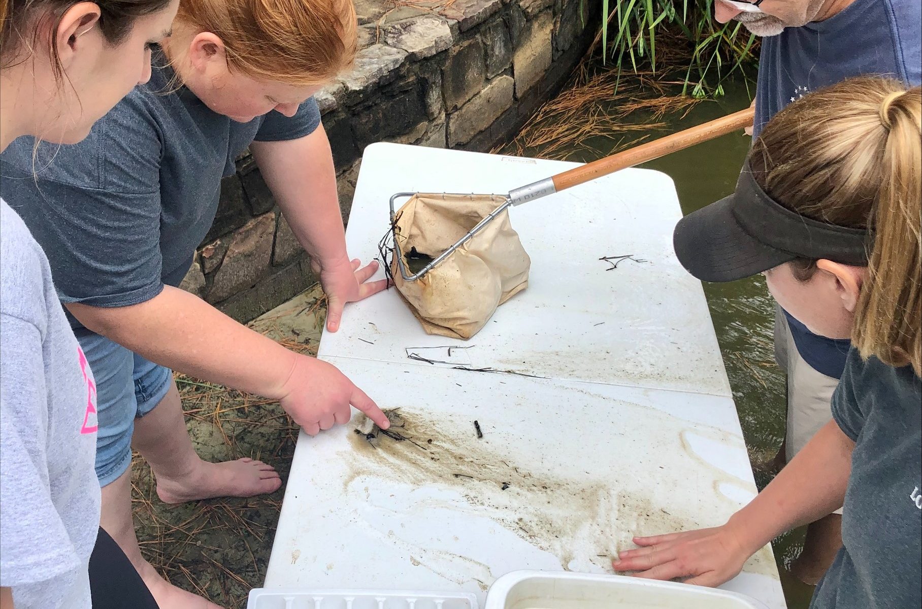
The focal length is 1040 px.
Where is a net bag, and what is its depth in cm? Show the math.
Pixel: (465, 267)
Edges: (445, 195), (472, 335)
Apparent size = sqrt((472 - 445)^2 + (335 - 195)^2) = 143 px
Actual size: about 25.8 cm
Depth = focal length * actual size / apparent size = 1040 * 25.8 / 143 = 187.6 cm
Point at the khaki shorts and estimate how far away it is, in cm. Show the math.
Pixel: (800, 391)
Edges: (776, 304), (835, 512)
Apparent size = sqrt((835 - 776)^2 + (512 - 304)^2) = 216 px
Actual size: about 40.9 cm
Depth = focal length * actual size / apparent size = 1040 * 40.9 / 216 = 196.9 cm
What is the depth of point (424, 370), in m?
1.811
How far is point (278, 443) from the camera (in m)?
2.511
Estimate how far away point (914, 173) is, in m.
1.240
